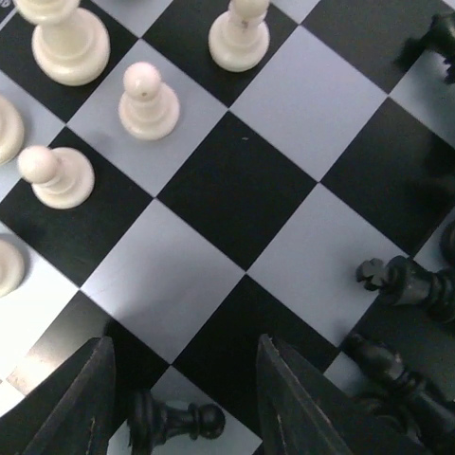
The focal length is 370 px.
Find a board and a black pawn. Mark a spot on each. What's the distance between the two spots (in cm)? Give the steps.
Board: pixel (224, 232), depth ≈ 9.9 cm
Black pawn: pixel (154, 422), depth ≈ 9.3 cm
Gap across the image ≈ 5.1 cm
Depth gap = 9.9 - 9.3 = 0.6 cm
Straight-line distance = √(gap across the image² + depth gap²) = √(5.1² + 0.6²) = 5.1 cm
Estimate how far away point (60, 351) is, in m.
0.098
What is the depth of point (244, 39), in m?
0.092
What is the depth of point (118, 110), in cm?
9.6
